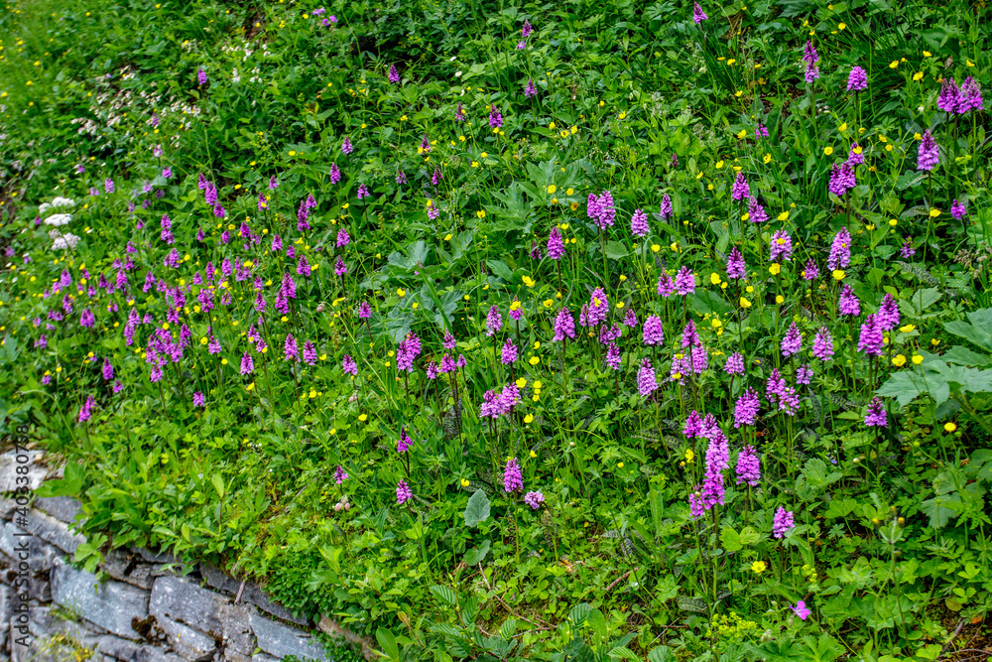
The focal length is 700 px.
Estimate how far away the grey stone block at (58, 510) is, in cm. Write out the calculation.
Opposite edges: (37, 498), (76, 515)
Real size ~ 25.4 cm
Size in the image = sqrt((76 - 37)**2 + (515 - 498)**2) = 43 px
Distance = focal length * real size / size in the image = 700 * 25.4 / 43 = 413.5 cm
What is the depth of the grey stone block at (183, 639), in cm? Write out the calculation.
Opposite edges: (158, 621), (216, 648)
Real size ~ 31.4 cm
Size in the image = sqrt((216 - 158)**2 + (648 - 621)**2) = 64 px
Distance = focal length * real size / size in the image = 700 * 31.4 / 64 = 343.4 cm
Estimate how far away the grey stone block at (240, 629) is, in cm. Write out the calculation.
Opposite edges: (233, 605), (243, 654)
Real size ~ 23.1 cm
Size in the image = sqrt((243 - 233)**2 + (654 - 605)**2) = 50 px
Distance = focal length * real size / size in the image = 700 * 23.1 / 50 = 323.4 cm
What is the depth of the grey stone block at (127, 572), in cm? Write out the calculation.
Opposite edges: (104, 558), (153, 578)
Real size ~ 28.4 cm
Size in the image = sqrt((153 - 104)**2 + (578 - 558)**2) = 53 px
Distance = focal length * real size / size in the image = 700 * 28.4 / 53 = 375.1 cm
